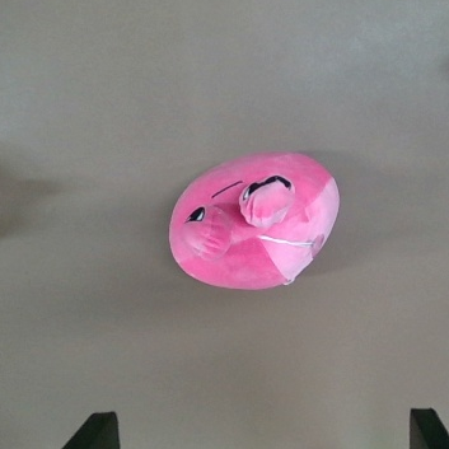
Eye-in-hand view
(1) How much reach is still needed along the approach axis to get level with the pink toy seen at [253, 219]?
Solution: 26.8 centimeters
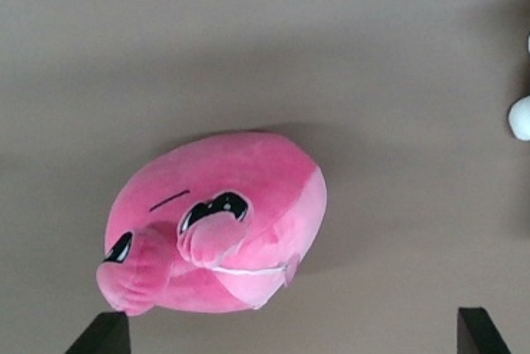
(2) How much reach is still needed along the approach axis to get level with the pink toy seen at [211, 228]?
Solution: 17.8 centimeters
